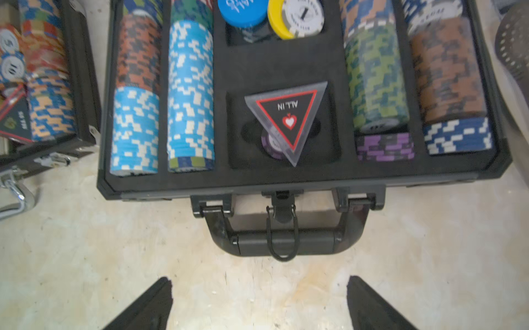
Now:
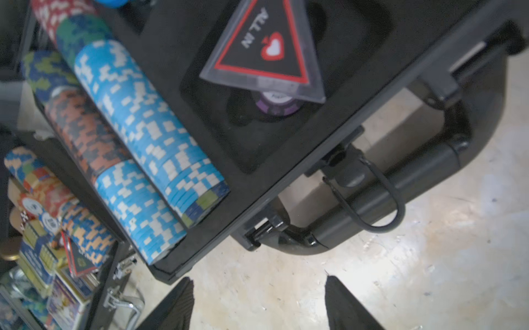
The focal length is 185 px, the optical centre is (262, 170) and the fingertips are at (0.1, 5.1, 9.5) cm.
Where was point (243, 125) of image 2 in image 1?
[246, 141]
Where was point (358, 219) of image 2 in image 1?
[270, 245]
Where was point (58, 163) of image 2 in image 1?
[73, 36]
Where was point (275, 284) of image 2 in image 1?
[181, 261]
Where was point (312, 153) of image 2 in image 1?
[272, 185]
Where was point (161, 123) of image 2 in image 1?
[203, 98]
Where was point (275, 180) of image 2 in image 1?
[244, 183]
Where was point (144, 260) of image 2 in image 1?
[109, 164]
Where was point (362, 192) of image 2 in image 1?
[282, 231]
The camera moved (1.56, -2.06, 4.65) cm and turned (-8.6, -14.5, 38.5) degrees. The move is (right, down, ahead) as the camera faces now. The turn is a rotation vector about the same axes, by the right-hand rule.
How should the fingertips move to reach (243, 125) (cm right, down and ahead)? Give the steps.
Match in image 1: (246, 141)
Lens distortion: small
Without the rotation = (246, 141) rotated by (8.6, 14.5, -38.5) degrees = (266, 115)
Disparity in x = 266 − 243 = 23 px
Pixels from centre = 266 − 262 = 4 px
Depth = (focal length × move right − pixels from centre × move ahead) ÷ disparity = (185 × 1.56 − 4 × 4.65) ÷ 23 = (288.6 − 18.6) ÷ 23 = 270 ÷ 23 = 11.7 cm
Right of the camera ≈ -1.2 cm
Down from the camera ≈ -2.6 cm
From the fingertips = (right, down, depth) − fingertips = (-1.2, -2.6, 11.7) − (0.1, 5.1, 9.5) = (-1.3, -7.7, 2.2) cm
Is that point where the fingertips would close? no
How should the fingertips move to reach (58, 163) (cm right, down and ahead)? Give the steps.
Match in image 1: (73, 36)
Lens distortion: small, but non-square pixels can throw off triangulation
Estimated depth ≈ 20.2 cm
Right of the camera = (x − centre x) × depth ÷ focal length = (58 − 262) × 20.2 ÷ 185 = -22.3 cm
Down from the camera = (y − centre y) × depth ÷ focal length = (163 − 170) × 20.2 ÷ 185 = -0.8 cm
From the fingertips = (right, down, depth) − fingertips = (-22.3, -0.8, 20.2) − (0.1, 5.1, 9.5) = (-22.4, -5.9, 10.7) cm
Is that point where the fingertips would close? no
